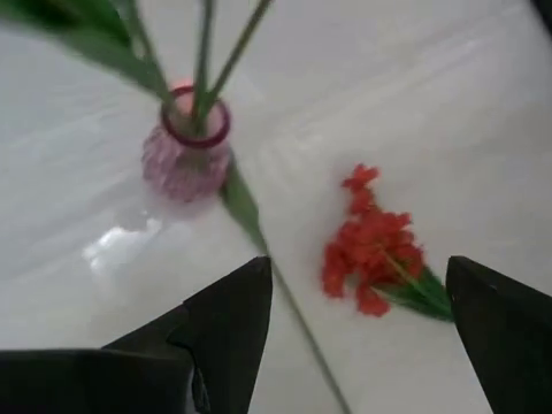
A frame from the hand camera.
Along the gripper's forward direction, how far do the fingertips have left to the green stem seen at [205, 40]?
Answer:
About 10.3in, forward only.
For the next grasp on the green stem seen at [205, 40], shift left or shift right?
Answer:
The answer is left.
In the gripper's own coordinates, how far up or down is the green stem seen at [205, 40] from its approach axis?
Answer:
Move 3.3in up.
